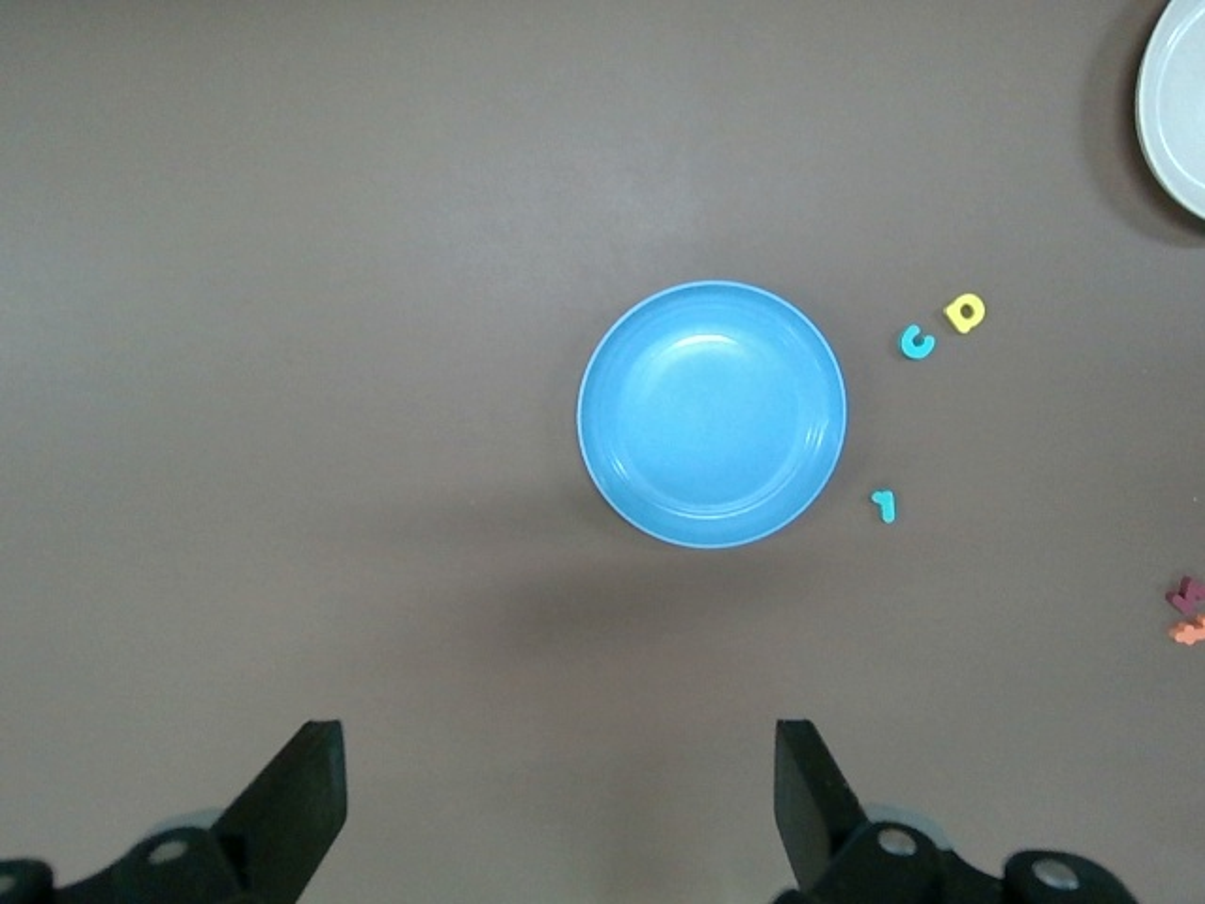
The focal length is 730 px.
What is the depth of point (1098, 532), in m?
0.574
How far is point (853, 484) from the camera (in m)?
0.569
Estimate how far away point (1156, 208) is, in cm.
53.4
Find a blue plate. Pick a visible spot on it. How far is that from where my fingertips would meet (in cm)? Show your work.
Where the fingertips would meet: at (562, 736), depth ≈ 16.4 cm
Blue plate: at (712, 387), depth ≈ 55.1 cm
Forward = object depth − fingertip depth = 55.1 − 16.4 = 38.7 cm
Right of the fingertips ≈ 8.9 cm
Down from the fingertips ≈ -11.7 cm
Straight-line distance = √(forward² + right² + down²) = √(38.7² + 8.9² + (-11.7)²) = 41.4 cm
